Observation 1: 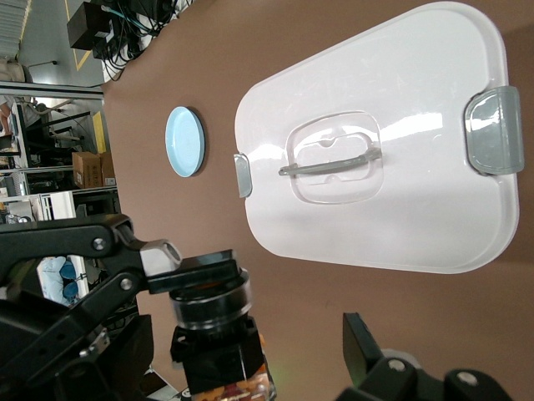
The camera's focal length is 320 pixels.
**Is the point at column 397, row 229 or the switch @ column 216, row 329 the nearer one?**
the switch @ column 216, row 329

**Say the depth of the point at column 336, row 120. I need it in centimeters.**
approx. 35.3 cm

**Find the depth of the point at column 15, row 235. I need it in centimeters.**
approx. 17.5 cm

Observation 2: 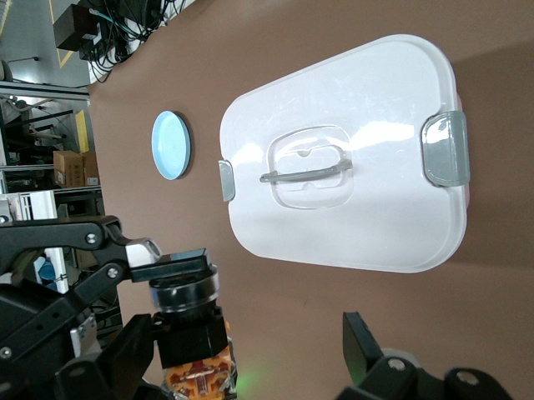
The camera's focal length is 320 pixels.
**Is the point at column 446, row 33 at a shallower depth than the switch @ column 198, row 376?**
no

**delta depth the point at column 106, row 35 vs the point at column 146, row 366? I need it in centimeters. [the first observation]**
approx. 94.1 cm

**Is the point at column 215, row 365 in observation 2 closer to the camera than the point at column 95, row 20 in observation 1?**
yes

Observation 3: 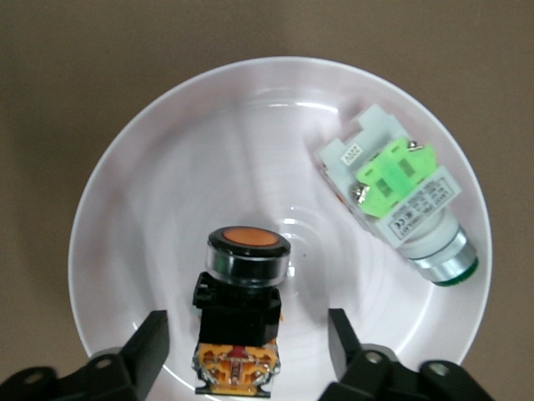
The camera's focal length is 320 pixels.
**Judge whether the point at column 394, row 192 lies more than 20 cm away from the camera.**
no

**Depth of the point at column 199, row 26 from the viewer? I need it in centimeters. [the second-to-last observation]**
approx. 75.2 cm

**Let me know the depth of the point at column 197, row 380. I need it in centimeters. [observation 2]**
approx. 17.6 cm

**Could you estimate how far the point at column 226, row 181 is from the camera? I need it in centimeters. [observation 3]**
approx. 14.7 cm

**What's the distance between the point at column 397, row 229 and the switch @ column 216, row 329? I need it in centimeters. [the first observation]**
approx. 22.0 cm

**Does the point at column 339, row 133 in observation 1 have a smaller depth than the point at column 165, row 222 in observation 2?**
yes

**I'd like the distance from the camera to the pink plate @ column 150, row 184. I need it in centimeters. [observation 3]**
approx. 14.3 cm

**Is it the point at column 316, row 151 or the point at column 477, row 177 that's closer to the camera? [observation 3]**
the point at column 316, row 151

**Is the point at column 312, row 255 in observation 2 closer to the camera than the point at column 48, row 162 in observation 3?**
no

